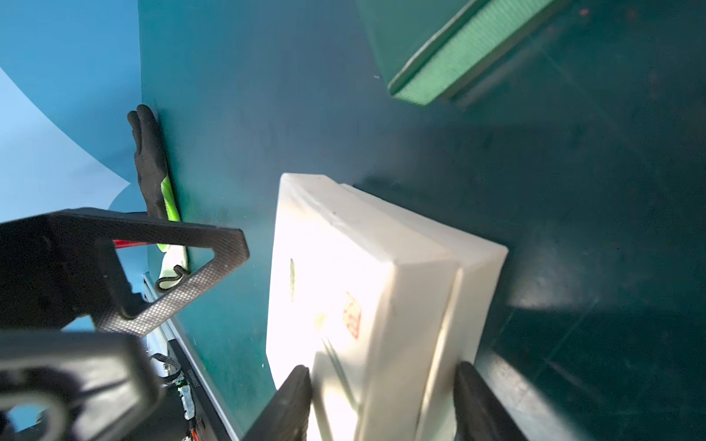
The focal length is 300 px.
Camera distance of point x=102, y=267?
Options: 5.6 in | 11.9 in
5.6 in
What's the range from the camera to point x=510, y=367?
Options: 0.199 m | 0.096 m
0.096 m
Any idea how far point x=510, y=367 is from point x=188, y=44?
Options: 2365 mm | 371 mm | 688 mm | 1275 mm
371 mm
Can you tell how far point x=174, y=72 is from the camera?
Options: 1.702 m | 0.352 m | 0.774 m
0.352 m
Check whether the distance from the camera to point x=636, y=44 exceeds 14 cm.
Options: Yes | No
No
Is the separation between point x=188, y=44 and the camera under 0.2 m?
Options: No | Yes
No
